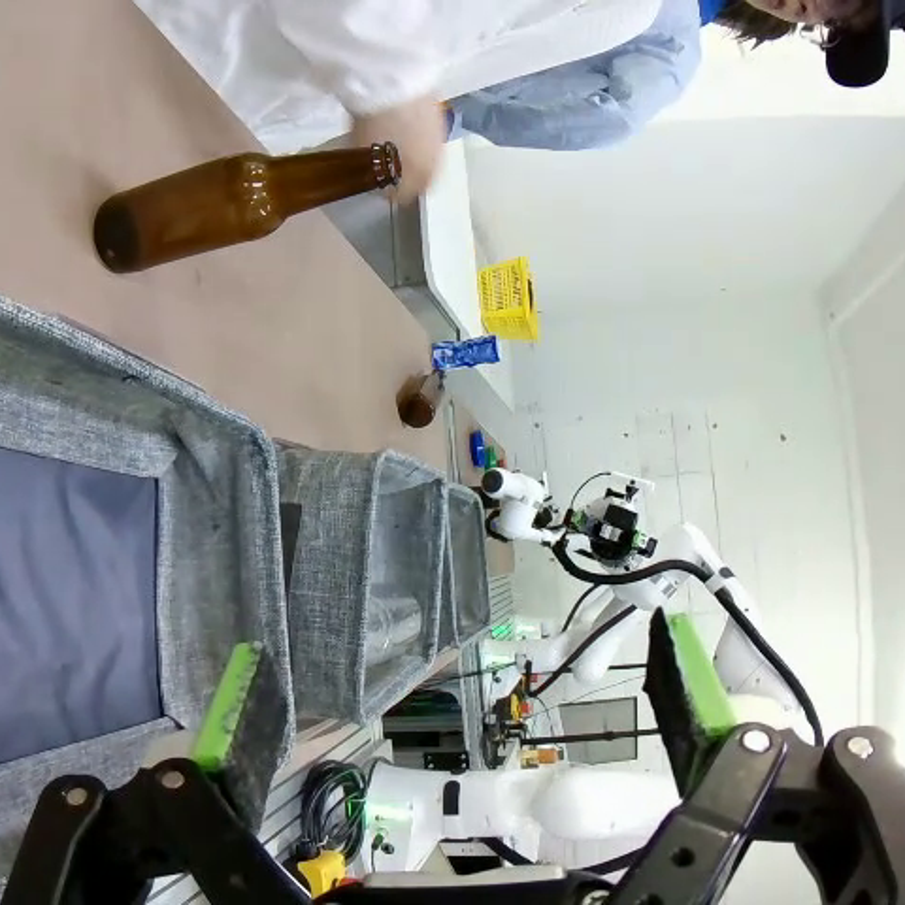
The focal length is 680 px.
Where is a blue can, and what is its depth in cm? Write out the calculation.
Location: (464, 353)
Edge pixels: (433, 359), (500, 348)
Span in the image = sqrt((500 - 433)^2 + (359 - 348)^2) = 68 px
True span ≈ 12.3 cm
Depth = focal length * true span / span in the image = 680 * 12.3 / 68 = 123.0 cm
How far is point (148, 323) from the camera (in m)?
0.427
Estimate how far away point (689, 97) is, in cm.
178.9
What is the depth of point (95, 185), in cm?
37.2
